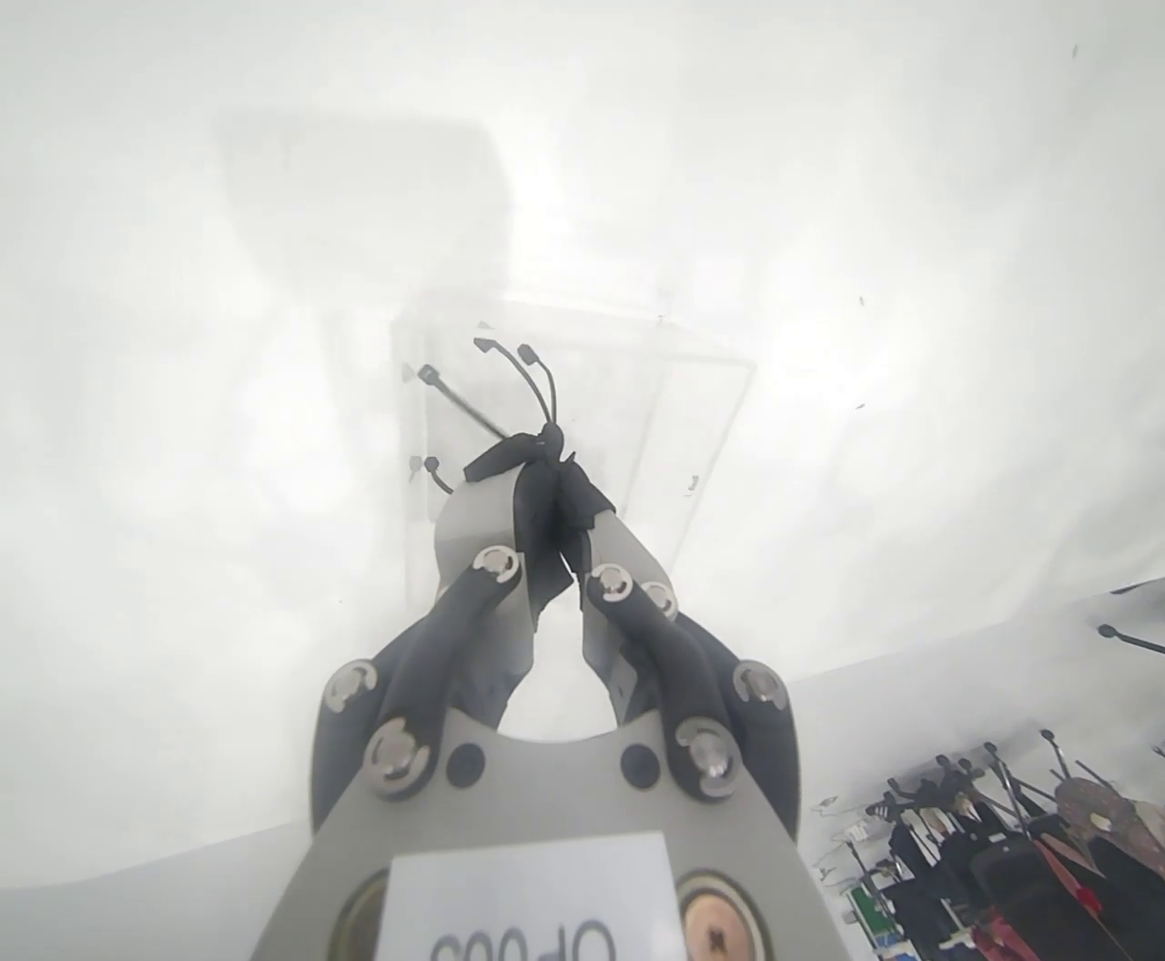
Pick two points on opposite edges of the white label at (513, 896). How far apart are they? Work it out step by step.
Physical size ≈ 3.3 cm
Endpoints: (386, 896), (675, 896)
Size in pixels = 675 - 386 = 289 px
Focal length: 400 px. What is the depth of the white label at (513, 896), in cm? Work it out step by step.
Distance = focal length · physical size / size in pixels = 400 · 3.3 / 289 = 4.6 cm
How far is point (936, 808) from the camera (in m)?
2.628
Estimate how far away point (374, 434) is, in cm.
14.5
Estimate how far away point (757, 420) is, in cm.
17.1
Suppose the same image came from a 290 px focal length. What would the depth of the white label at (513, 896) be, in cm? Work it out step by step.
Distance = focal length · physical size / size in pixels = 290 · 3.3 / 289 = 3.3 cm
